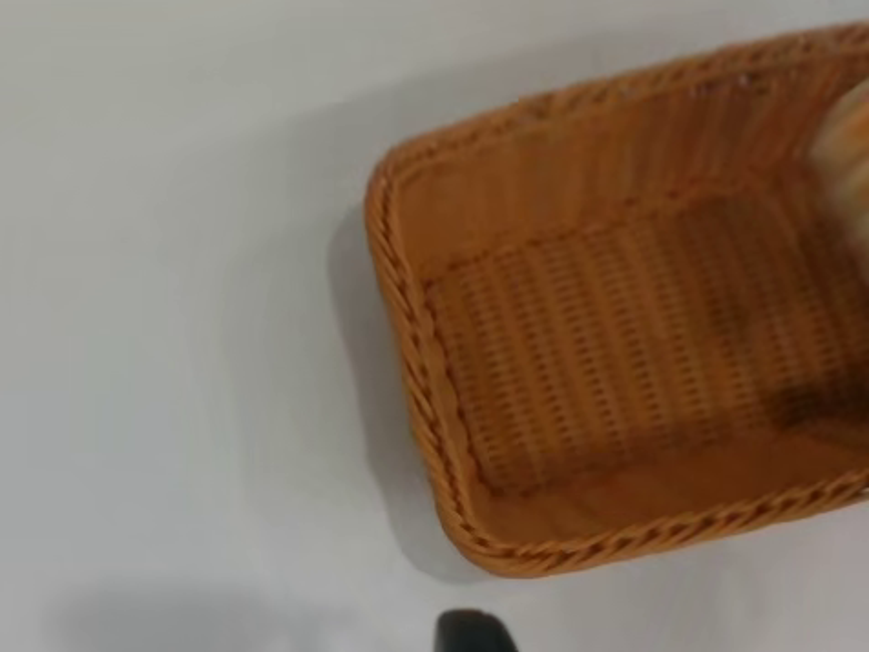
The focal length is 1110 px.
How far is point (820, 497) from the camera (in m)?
0.46
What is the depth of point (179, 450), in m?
0.56
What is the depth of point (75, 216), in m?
0.58
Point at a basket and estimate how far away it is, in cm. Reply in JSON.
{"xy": [616, 351], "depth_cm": 56.2}
